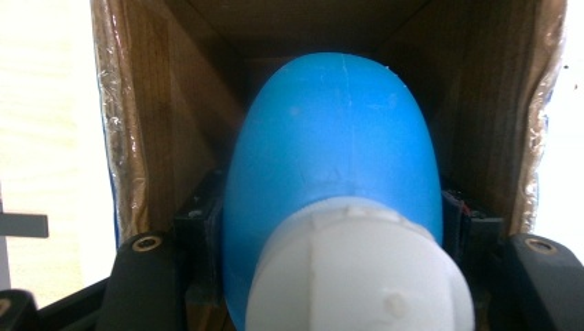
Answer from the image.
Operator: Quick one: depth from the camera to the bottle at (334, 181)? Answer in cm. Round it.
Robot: About 7 centimetres
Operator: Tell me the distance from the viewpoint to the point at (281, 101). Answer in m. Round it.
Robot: About 0.07 metres
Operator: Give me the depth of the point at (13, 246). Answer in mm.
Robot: About 269 millimetres
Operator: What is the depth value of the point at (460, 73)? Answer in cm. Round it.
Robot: About 10 centimetres
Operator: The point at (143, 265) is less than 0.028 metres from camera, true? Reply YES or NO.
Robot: NO
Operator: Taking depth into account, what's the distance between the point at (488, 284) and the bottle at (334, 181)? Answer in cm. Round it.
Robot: About 5 centimetres
